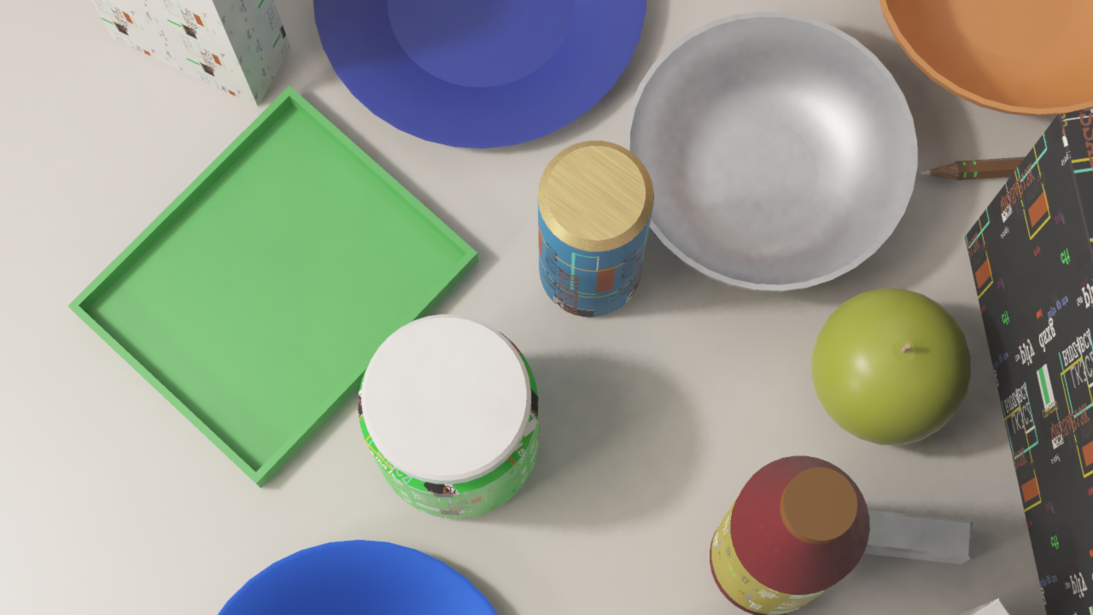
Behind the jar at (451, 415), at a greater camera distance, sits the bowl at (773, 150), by 14.3 centimetres.
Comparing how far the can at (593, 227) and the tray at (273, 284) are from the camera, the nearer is the can.
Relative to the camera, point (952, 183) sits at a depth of 100.3 centimetres.
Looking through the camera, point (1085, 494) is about 85.4 centimetres away.
